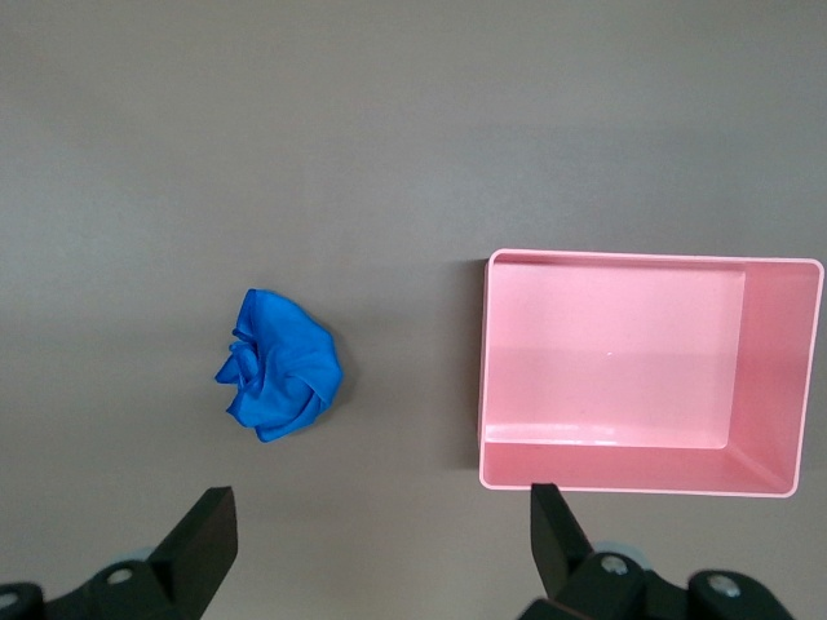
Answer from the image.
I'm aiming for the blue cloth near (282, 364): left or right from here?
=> Left.
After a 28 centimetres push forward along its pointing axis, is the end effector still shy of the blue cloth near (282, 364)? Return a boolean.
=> True
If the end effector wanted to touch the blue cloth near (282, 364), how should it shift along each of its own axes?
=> Left by 13.9 centimetres, then down by 4.8 centimetres, then forward by 40.7 centimetres.
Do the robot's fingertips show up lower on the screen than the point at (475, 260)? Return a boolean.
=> True.
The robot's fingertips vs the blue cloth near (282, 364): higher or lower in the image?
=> Lower.
